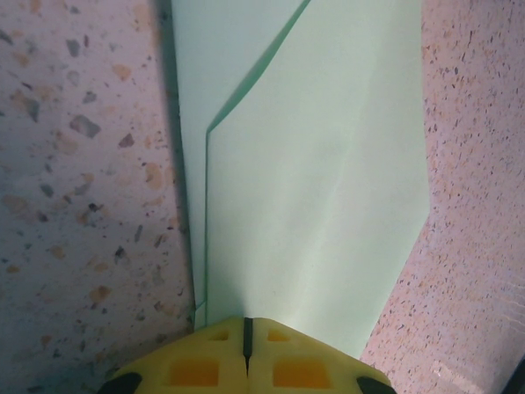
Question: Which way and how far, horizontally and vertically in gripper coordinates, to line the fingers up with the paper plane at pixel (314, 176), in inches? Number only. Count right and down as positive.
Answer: [0.7, -1.5]

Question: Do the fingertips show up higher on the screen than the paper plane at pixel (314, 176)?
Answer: no

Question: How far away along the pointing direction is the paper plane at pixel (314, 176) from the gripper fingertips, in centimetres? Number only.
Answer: 2.4

